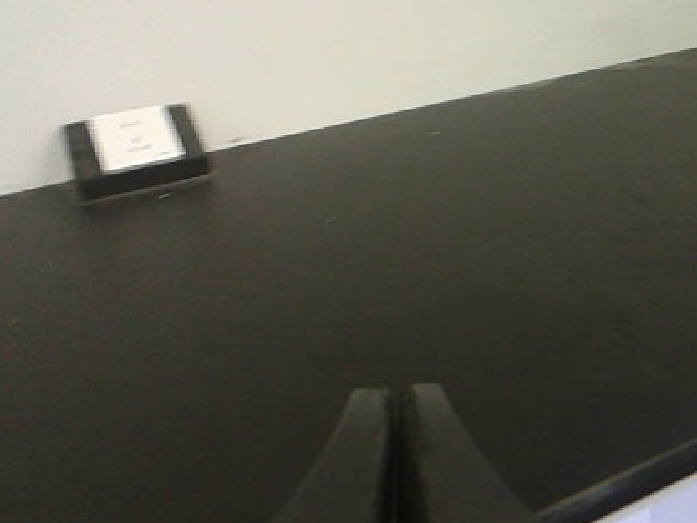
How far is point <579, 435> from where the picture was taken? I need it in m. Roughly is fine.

About 0.48 m

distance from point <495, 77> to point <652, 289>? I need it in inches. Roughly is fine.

About 25 in

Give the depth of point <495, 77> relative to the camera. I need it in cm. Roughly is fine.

About 119 cm

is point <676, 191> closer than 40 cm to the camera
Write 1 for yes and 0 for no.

0

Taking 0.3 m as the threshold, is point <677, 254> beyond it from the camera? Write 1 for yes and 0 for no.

1

